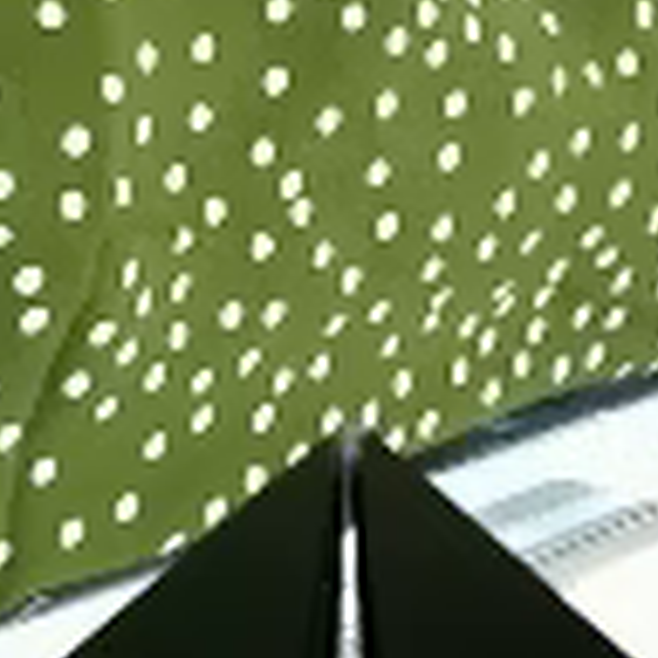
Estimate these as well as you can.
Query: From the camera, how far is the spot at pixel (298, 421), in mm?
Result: 380
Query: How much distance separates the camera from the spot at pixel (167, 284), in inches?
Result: 13.2
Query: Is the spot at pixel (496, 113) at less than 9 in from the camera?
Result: Nope
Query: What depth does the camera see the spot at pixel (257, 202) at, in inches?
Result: 13.6
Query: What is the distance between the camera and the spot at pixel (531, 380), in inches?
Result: 17.2
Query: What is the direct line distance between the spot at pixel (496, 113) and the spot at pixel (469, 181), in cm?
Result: 1.7
